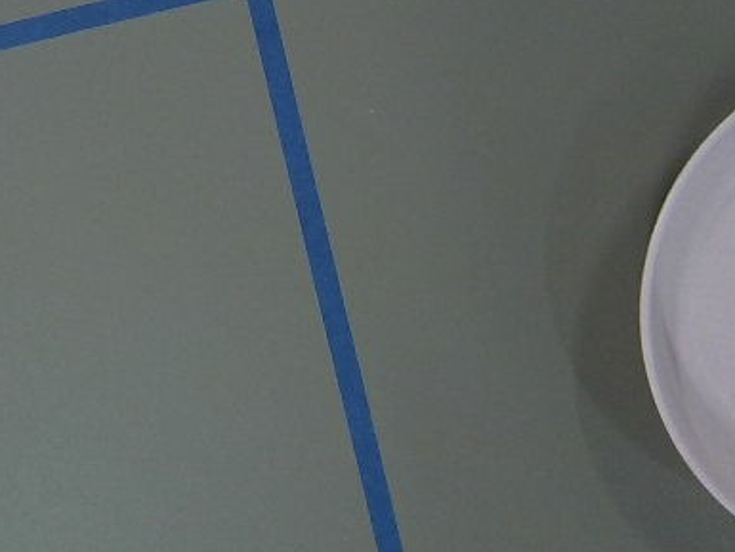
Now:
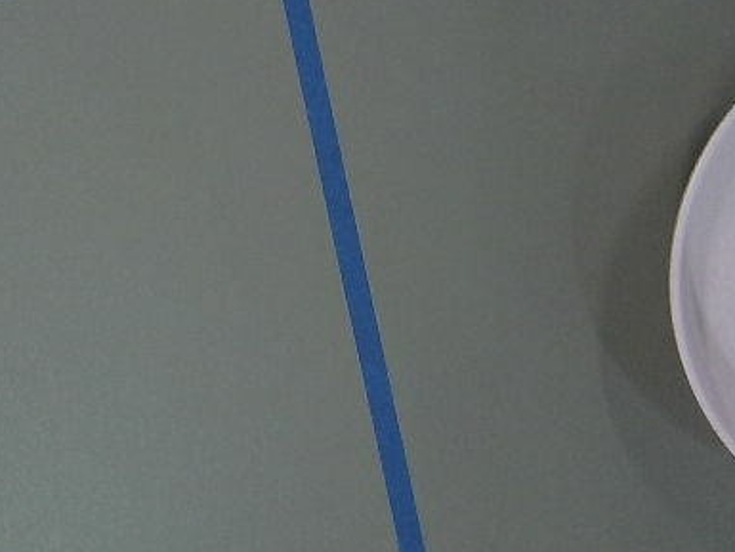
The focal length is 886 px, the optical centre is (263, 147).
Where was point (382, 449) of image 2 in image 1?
[367, 488]
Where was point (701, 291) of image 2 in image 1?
[672, 328]
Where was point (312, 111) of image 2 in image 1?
[290, 161]
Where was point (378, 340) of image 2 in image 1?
[361, 382]
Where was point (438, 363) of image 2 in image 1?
[419, 403]
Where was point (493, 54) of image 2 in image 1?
[464, 102]
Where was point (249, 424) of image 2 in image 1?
[236, 466]
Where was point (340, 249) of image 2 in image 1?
[321, 293]
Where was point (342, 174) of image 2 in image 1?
[321, 221]
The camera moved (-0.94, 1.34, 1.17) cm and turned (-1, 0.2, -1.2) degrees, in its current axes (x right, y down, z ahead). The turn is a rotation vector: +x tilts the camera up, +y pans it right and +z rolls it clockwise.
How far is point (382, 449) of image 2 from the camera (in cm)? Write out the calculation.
Match in image 1: (367, 488)
Lens distortion: small
Corrected for the turn = (367, 488) rotated by (1, -0.2, 1.2) degrees = (356, 472)
Disparity in x = 356 − 382 = -26 px
Pixels from centre = 356 − 263 = 93 px
Depth = (focal length × move right − pixels from centre × move ahead) ÷ disparity = (886 × (-0.94) − 93 × 1.17) ÷ (-26) = (-832.84 − 108.81) ÷ (-26) = -941.65 ÷ (-26) = 36.2 cm
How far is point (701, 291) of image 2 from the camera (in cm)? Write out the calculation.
Match in image 1: (672, 328)
Lens distortion: small
Corrected for the turn = (672, 328) rotated by (1, -0.2, 1.2) degrees = (663, 320)
Disparity in x = 663 − 701 = -38 px
Pixels from centre = 663 − 263 = 400 px
Depth = (focal length × move right − pixels from centre × move ahead) ÷ disparity = (886 × (-0.94) − 400 × 1.17) ÷ (-38) = (-832.84 − 468) ÷ (-38) = -1300.84 ÷ (-38) = 34.2 cm
